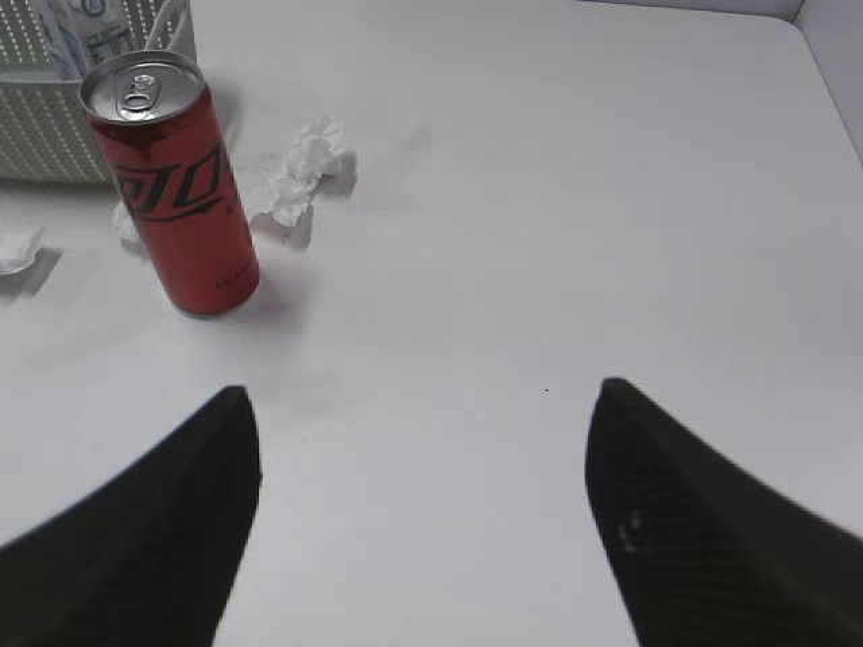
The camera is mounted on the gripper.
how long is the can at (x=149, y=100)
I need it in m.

around 0.141 meters

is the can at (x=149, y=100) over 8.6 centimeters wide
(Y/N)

N

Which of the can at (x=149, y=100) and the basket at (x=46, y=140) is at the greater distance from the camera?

the basket

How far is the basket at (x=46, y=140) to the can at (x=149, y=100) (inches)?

around 6.4 inches

